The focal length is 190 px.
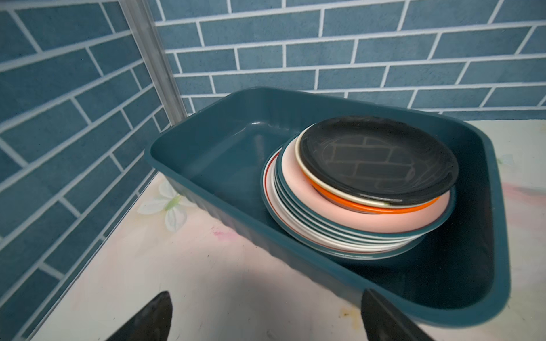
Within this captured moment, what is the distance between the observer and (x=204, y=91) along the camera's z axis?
17.24 inches

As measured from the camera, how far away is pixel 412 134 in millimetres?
241

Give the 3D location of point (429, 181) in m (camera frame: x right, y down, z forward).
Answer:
(0.142, 0.010, 0.181)

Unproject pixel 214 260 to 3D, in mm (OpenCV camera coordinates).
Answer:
(-66, 95, 206)

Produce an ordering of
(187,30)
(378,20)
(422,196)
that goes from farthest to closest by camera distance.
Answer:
1. (187,30)
2. (378,20)
3. (422,196)

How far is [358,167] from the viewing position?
0.688 feet

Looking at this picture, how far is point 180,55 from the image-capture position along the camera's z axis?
1.309 feet

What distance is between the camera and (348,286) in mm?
116

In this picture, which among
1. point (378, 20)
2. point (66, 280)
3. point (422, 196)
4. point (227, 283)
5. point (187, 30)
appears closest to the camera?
point (422, 196)

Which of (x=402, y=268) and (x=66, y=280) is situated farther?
(x=66, y=280)

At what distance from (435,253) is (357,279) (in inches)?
5.05

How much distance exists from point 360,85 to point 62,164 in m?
0.491

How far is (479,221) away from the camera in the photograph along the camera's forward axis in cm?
15.8

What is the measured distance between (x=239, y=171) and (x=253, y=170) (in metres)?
0.023

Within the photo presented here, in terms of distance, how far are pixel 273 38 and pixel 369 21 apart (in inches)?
6.22

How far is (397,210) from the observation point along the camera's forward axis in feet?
0.562

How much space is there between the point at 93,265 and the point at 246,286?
18.7cm

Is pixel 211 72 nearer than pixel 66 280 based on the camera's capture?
No

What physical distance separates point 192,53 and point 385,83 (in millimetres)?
380

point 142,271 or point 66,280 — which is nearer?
point 142,271

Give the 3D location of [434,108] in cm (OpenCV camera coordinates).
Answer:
(32.0, -11.4, 40.9)

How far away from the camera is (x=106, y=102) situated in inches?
11.98

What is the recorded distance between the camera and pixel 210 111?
323 millimetres
